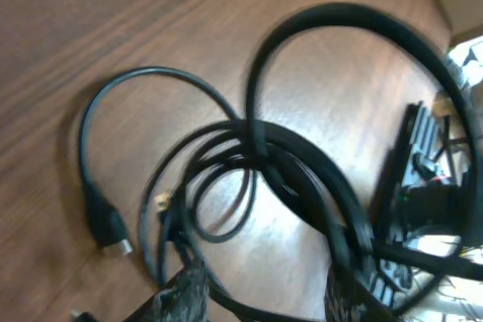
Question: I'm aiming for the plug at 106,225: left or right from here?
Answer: left

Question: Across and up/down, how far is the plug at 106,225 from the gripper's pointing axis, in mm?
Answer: left: 109 and down: 60

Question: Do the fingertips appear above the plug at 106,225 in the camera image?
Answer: no

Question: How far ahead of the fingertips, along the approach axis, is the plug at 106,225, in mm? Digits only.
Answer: 103

